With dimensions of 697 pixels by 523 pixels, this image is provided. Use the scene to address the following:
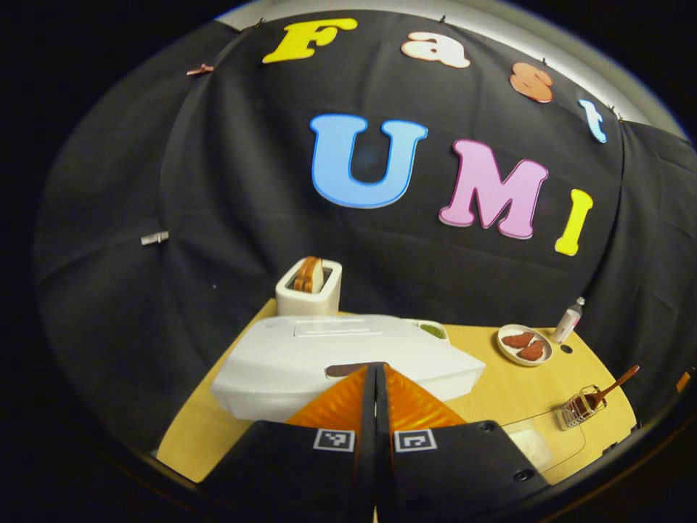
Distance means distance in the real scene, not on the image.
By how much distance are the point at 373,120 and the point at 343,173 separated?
19.9 centimetres

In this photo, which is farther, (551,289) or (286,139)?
(551,289)

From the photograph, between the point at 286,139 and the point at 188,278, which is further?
the point at 188,278

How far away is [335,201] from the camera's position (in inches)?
24.63

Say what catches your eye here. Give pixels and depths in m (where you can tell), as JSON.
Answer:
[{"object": "white rice cooker", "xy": [314, 363]}, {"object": "spoon", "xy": [616, 384]}, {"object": "clear rice container", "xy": [545, 439]}, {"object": "toaster", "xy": [307, 305], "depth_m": 0.493}]

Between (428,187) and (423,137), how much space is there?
0.549 feet

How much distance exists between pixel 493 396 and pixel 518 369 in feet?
0.51

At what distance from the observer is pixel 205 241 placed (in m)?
0.67

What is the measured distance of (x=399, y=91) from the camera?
1.590 feet

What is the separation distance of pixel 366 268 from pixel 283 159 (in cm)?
44.6

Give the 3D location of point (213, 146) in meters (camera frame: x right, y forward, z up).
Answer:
(-0.447, 0.559, 0.413)

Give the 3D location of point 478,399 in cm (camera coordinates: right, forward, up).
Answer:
(27.7, 36.4, -34.9)

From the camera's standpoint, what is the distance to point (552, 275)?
0.64 metres

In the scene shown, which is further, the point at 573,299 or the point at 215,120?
the point at 573,299

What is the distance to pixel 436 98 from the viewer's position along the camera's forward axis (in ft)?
1.57

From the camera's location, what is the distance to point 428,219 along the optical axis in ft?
2.04

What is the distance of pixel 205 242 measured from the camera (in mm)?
670

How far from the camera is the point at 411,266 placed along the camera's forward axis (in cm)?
67.6
